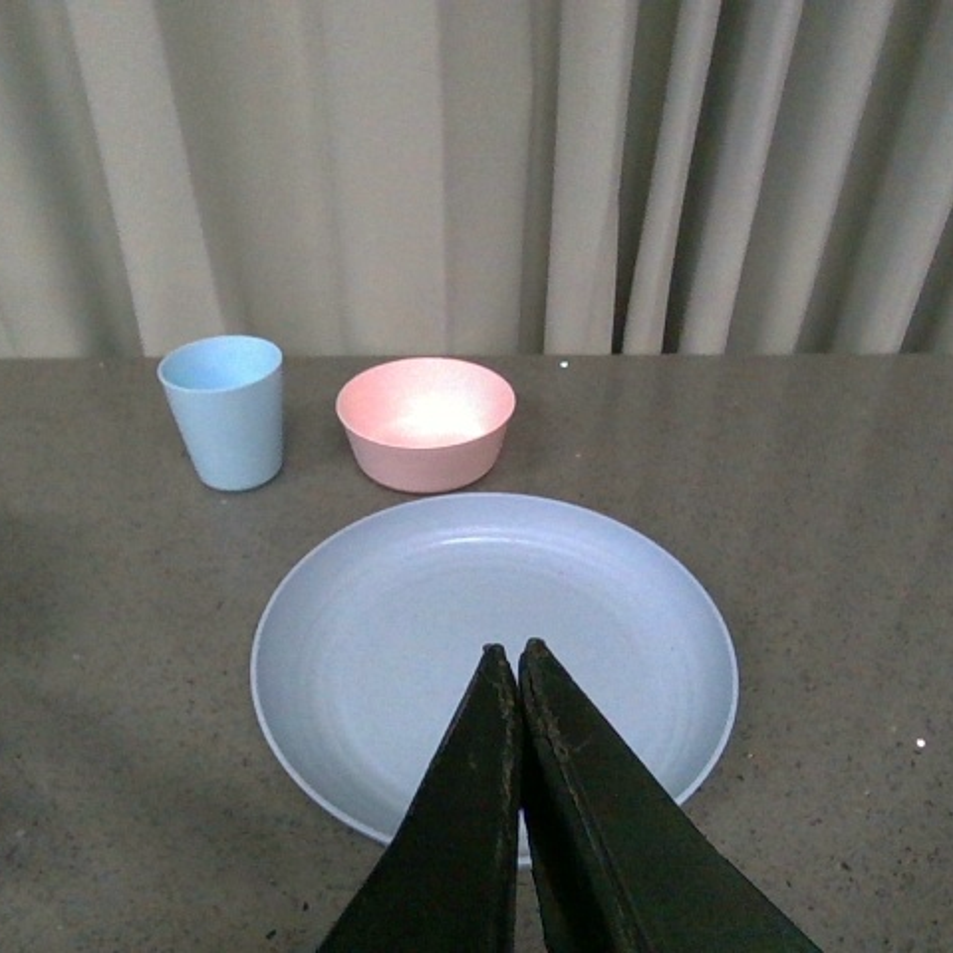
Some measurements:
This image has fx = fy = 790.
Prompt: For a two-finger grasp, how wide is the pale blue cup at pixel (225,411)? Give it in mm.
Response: about 64 mm

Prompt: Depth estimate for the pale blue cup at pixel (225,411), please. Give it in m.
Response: about 0.473 m

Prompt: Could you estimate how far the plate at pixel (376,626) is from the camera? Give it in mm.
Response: about 406 mm

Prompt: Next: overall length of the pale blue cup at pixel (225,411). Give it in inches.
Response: about 4.0 in

